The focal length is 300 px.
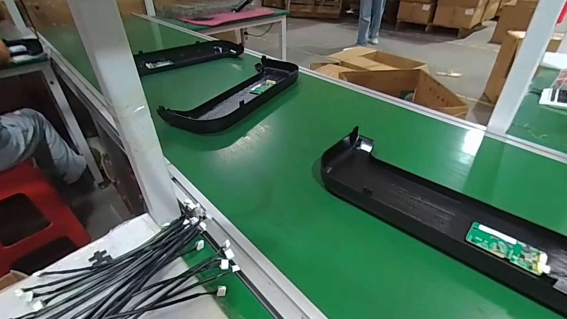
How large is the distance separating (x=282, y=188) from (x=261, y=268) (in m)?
0.176

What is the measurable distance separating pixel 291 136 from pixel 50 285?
55.7cm

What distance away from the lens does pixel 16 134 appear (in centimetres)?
123.1

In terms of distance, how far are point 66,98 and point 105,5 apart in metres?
1.519

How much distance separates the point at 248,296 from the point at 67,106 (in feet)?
5.299

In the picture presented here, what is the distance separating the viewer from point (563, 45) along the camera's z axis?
3.824 feet

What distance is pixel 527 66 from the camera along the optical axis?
0.639m

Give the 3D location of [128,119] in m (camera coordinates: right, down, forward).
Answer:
(-0.200, -0.051, 0.384)

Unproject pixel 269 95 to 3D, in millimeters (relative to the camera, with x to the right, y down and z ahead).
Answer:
(-42, -191, 889)

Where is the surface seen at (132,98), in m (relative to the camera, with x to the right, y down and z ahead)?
(-0.190, -0.077, 0.375)

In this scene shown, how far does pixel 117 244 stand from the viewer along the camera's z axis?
18.14 inches

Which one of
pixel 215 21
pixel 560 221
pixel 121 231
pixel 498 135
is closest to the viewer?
pixel 121 231

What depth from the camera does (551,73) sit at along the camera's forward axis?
40.75 inches

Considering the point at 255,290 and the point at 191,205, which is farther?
the point at 191,205

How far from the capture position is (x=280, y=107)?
0.880 m

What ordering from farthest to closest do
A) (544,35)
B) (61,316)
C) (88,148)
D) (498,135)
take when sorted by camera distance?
(88,148), (498,135), (544,35), (61,316)

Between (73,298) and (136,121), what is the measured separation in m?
0.240

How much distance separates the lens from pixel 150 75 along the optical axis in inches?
45.99

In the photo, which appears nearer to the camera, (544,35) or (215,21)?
(544,35)

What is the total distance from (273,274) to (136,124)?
27.7cm

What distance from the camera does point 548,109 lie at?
0.829 m

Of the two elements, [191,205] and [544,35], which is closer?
[191,205]

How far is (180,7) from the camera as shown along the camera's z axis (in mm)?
1926
